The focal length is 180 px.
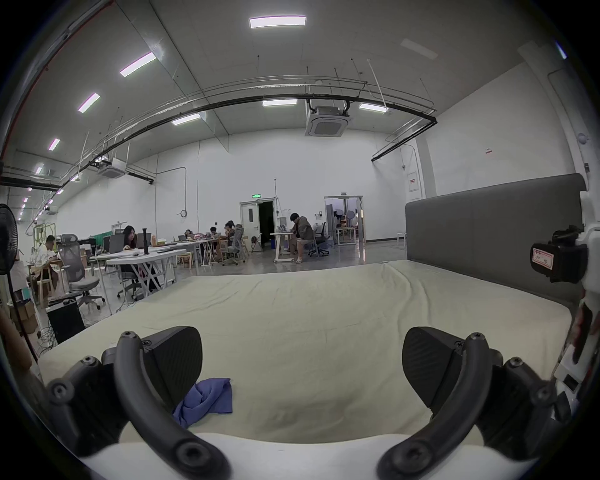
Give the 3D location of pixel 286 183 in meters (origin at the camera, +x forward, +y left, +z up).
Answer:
(6.985, 0.566, 2.306)

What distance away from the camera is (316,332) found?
53.3 centimetres

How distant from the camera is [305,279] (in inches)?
45.44

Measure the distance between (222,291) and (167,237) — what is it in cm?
786.9

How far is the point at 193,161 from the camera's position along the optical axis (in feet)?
21.402

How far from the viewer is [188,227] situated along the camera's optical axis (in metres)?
6.691

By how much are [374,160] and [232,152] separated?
6.329m

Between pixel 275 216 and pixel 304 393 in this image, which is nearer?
pixel 304 393

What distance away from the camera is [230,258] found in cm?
477.3

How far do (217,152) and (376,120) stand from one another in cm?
695.3

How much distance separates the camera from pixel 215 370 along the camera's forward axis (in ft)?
1.132

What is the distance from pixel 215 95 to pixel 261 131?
4.175m

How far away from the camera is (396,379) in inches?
10.83

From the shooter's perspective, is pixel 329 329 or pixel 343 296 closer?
pixel 329 329

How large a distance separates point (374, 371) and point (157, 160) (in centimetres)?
1023.9

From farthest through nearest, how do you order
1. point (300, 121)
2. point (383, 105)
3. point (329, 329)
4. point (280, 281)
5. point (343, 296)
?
point (300, 121) → point (383, 105) → point (280, 281) → point (343, 296) → point (329, 329)

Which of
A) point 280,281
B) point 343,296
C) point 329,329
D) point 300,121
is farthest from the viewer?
point 300,121

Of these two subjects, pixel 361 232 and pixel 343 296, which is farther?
pixel 361 232

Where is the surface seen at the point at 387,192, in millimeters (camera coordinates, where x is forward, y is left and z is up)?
(7283, -3944, 2207)

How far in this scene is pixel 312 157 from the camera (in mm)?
6976

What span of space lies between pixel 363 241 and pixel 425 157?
4769 millimetres

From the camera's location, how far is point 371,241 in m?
7.439

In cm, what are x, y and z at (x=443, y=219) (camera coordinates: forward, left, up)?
(92.9, -95.3, 13.8)
